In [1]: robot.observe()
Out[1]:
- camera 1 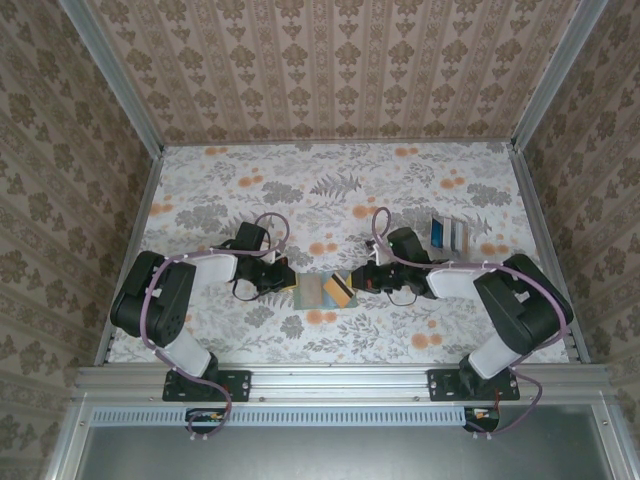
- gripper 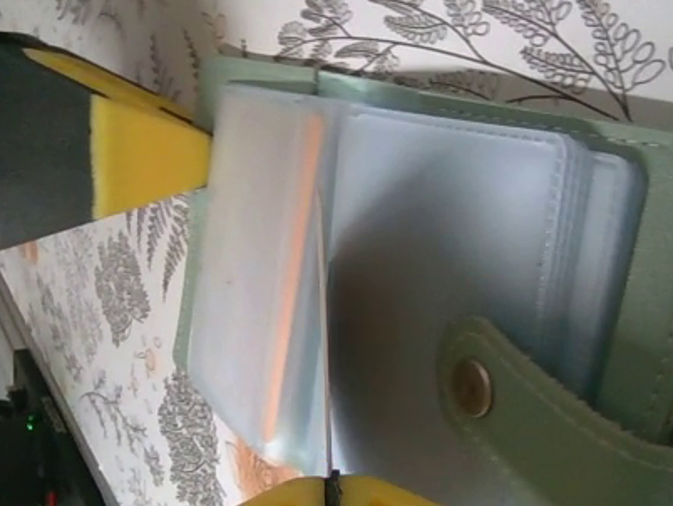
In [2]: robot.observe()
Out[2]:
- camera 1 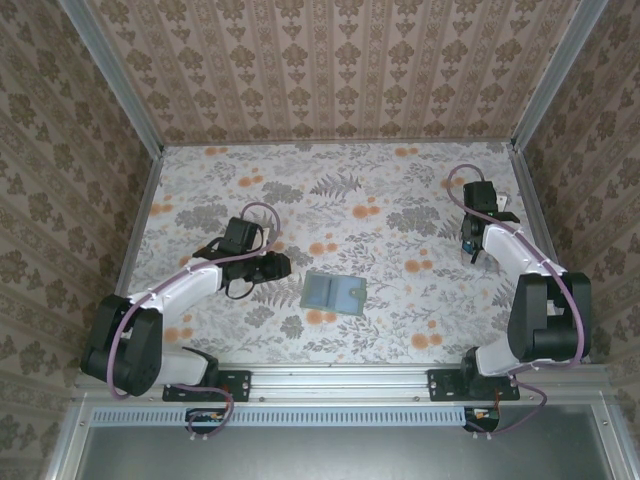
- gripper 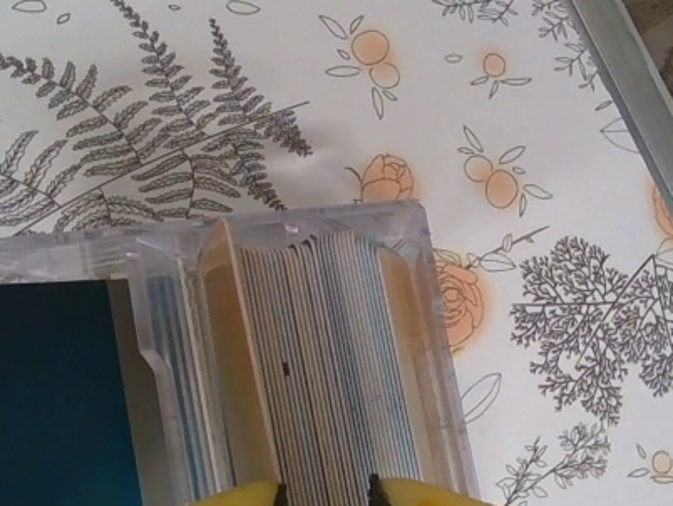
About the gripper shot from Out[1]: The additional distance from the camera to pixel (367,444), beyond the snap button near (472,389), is 4 centimeters.
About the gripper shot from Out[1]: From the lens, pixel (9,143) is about 18 centimeters away.
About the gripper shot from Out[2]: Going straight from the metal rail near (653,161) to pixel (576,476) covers 11 centimeters.
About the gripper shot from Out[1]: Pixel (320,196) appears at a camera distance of 15 centimeters.
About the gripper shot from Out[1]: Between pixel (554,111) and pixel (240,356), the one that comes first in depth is pixel (554,111).
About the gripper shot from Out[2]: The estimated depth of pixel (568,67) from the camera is 23 centimeters.
